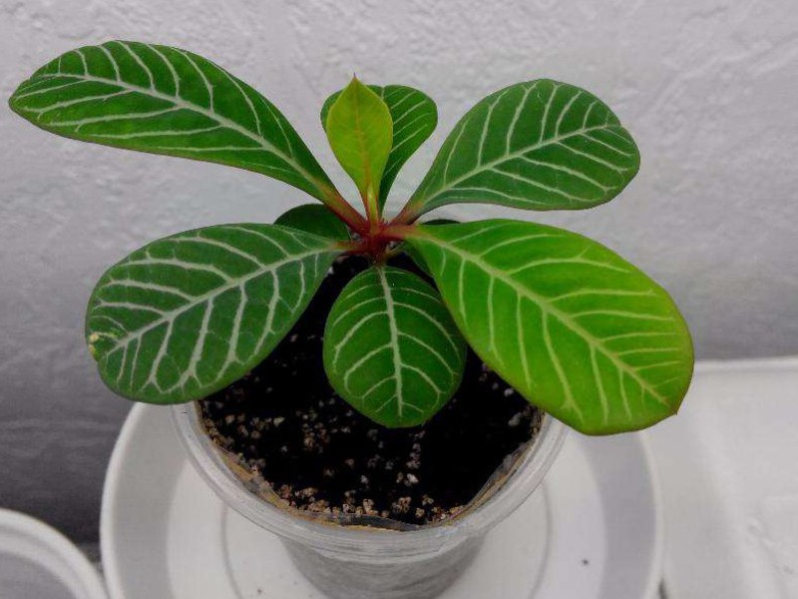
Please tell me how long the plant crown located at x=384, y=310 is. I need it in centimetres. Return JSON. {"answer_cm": 16.0}
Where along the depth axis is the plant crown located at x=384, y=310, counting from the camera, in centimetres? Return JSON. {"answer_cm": 28.8}
